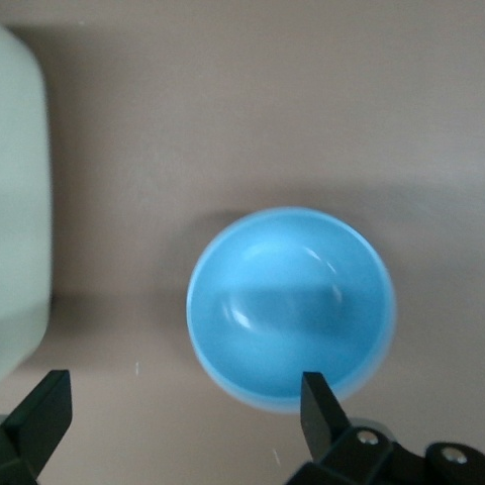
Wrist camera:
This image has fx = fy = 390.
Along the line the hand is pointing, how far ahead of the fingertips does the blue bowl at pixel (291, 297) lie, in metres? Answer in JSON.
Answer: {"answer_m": 0.128}
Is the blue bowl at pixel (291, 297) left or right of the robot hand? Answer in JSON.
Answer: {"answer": "right"}
